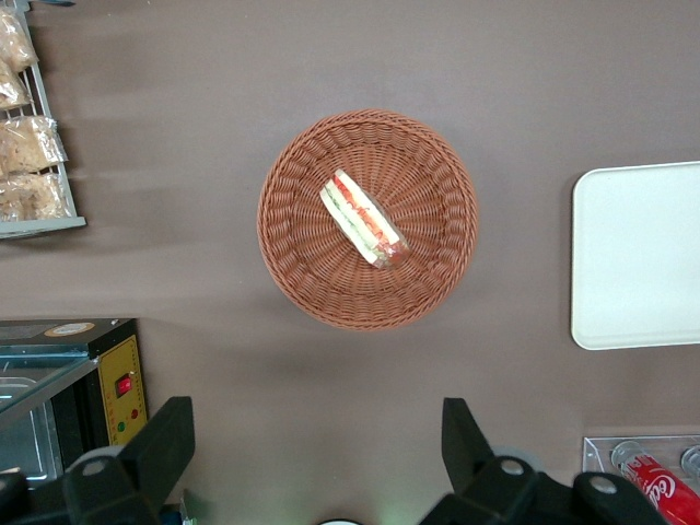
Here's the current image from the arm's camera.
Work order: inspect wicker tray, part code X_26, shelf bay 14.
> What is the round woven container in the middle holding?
A wrapped sandwich is lying in it.
> Determine the distance from the spot at pixel <276, 224> to the basket at pixel <295, 263>. (in mm) Leave out the unit.
62
> Checking: how far is the black machine at pixel <111, 383> from my camera right now, in mm? Leave out the unit.
585
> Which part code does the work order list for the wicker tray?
X_26
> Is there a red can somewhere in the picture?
Yes, at the lower right.
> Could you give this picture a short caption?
Robot workspace with food and a drink
> depth of the basket at pixel <295, 263>
(in mm) Leave out the unit.
611
